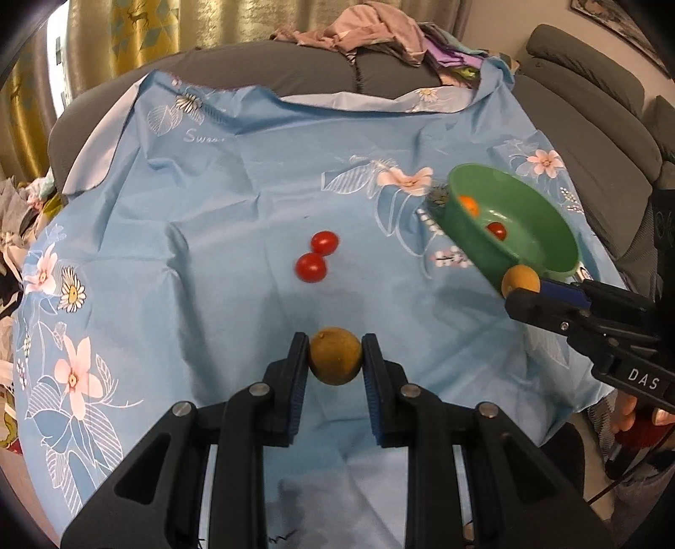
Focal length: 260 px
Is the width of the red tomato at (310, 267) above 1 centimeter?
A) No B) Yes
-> B
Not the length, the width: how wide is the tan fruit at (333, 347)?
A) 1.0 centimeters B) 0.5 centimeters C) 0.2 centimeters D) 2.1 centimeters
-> D
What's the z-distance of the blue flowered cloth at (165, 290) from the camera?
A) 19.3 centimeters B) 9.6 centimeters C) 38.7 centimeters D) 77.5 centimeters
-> A
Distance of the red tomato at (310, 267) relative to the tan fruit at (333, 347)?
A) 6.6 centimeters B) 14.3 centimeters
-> B
